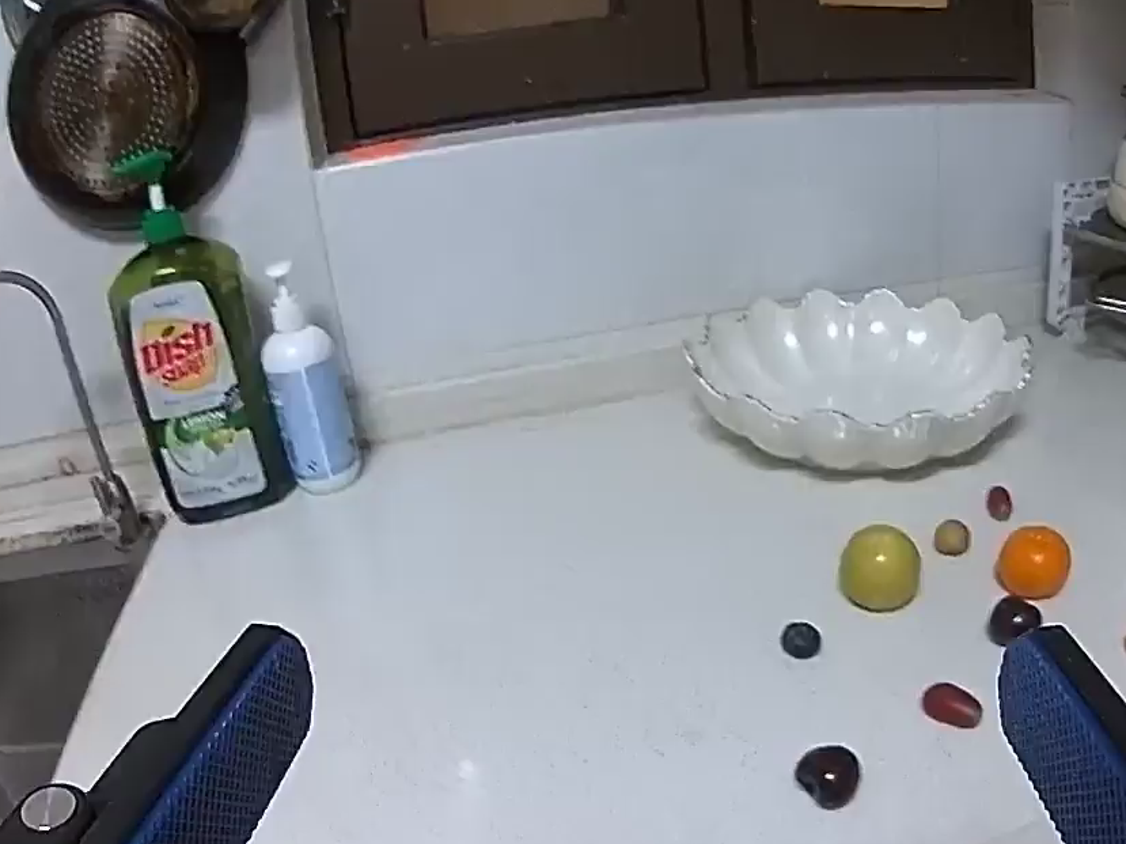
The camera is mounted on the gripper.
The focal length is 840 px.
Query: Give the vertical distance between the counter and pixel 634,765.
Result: 0.0 cm
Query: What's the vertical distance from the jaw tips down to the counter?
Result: 22.6 cm
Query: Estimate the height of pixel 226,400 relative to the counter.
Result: 10.1 cm
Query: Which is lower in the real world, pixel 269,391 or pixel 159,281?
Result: pixel 269,391
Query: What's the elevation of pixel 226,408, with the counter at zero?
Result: 9.4 cm
